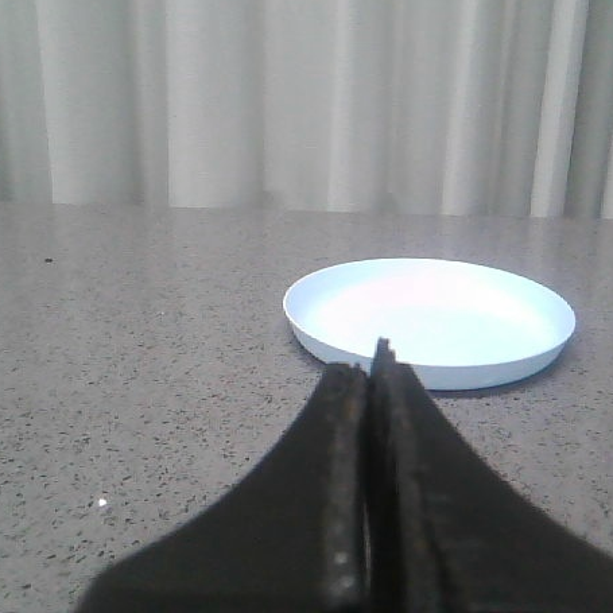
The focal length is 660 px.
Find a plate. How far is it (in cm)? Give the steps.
Location: (473, 326)
Endpoints: (291, 324), (574, 324)
Size in the image = 574 - 291 = 283 px
True size ≈ 17.4 cm
Depth = focal length * true size / size in the image = 660 * 17.4 / 283 = 40.6 cm
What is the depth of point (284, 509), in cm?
7.1
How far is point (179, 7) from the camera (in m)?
0.68
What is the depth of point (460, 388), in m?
0.35
